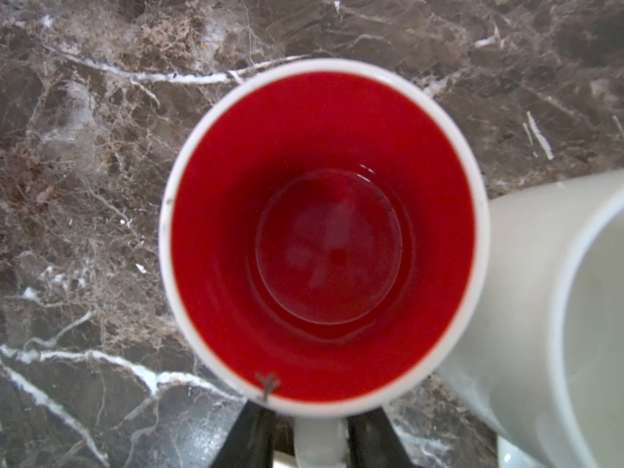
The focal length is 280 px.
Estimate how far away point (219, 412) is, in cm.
14.9
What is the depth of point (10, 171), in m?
0.176
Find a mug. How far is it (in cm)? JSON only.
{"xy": [325, 218], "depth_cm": 13.5}
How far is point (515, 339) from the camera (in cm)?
6.6
